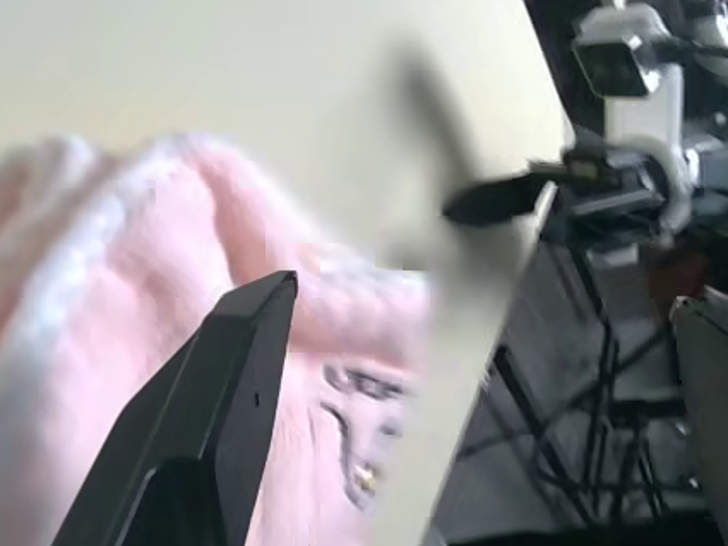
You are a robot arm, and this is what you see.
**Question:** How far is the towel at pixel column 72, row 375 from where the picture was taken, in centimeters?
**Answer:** about 16 centimeters

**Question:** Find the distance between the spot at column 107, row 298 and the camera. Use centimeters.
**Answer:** about 17 centimeters

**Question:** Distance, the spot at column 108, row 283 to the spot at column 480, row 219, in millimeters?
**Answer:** about 295 millimeters

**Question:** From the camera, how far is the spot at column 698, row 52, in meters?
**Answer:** about 0.39 meters

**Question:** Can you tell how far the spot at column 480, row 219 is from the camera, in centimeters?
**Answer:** about 43 centimeters

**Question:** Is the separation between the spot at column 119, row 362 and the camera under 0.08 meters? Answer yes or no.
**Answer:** no

